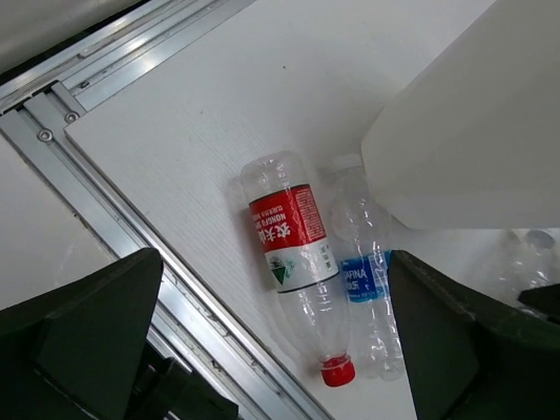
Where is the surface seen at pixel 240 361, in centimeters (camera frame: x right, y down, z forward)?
(-3.9, 14.8, 40.2)

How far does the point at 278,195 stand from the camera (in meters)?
0.38

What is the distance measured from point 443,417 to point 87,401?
8.5cm

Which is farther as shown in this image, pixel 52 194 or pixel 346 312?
pixel 346 312

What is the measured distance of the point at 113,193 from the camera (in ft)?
1.28

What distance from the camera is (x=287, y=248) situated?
38.1 centimetres

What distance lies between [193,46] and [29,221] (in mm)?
236

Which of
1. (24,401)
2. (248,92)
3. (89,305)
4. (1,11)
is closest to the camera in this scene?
(24,401)

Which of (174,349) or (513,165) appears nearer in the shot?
(513,165)

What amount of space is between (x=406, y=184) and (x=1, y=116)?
1.262 feet

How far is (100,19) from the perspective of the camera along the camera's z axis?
440 millimetres

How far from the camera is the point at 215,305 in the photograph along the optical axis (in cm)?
40.3

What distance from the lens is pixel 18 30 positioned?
383 mm

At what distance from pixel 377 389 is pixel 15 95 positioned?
0.47m

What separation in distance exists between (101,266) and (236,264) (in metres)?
0.12

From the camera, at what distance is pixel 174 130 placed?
0.42 m

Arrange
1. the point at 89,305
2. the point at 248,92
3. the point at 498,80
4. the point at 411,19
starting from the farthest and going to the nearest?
the point at 411,19 → the point at 248,92 → the point at 498,80 → the point at 89,305

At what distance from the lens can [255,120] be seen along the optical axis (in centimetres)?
44.6

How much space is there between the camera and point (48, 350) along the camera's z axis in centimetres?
8.4

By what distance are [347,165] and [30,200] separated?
307 mm

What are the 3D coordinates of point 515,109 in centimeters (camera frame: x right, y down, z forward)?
(14.9, -6.4, 25.7)

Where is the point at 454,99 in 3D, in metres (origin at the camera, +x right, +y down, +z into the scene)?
(0.134, -0.085, 0.314)
